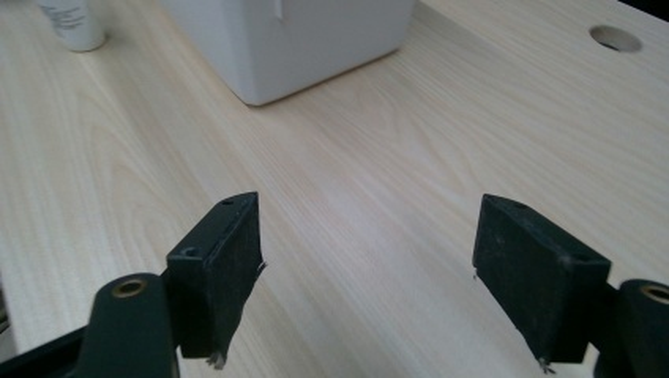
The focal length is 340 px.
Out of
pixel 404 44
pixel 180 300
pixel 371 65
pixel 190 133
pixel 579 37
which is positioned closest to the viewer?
pixel 180 300

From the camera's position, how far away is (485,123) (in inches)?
10.10

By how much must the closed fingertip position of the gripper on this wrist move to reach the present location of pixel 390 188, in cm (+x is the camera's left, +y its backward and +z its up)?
(-2.7, -10.5, 0.7)

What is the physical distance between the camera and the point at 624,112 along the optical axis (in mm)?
274

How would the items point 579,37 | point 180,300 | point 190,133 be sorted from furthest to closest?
point 579,37 > point 190,133 > point 180,300

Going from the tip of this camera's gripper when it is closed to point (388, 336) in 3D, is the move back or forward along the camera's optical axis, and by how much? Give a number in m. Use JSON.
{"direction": "forward", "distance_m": 0.053}

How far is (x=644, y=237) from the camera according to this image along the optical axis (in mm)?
206

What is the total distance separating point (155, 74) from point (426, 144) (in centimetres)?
21.6

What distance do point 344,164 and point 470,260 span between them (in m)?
0.096

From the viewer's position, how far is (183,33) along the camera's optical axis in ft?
0.993

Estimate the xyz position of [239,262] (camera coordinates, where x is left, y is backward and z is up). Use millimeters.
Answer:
(23, -83, -18)

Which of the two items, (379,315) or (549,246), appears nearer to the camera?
(549,246)

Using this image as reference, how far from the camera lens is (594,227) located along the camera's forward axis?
208mm

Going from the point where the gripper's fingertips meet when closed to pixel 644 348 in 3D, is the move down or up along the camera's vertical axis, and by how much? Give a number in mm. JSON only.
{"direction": "down", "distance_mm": 18}

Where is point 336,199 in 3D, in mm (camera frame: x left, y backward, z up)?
(-2, -211, -6)

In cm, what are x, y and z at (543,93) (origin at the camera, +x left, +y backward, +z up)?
(-17.3, -28.2, 7.9)

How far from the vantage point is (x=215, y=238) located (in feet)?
0.243

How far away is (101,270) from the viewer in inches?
6.99

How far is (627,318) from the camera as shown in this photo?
59 mm

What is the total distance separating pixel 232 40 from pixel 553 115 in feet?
0.793

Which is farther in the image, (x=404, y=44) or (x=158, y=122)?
(x=404, y=44)

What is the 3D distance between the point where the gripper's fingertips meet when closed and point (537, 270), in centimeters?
5.3

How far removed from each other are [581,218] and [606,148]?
0.245ft

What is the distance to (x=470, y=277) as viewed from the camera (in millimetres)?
185

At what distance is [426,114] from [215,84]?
0.164 metres

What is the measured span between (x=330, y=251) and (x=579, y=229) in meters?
0.153

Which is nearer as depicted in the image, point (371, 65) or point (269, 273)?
point (269, 273)
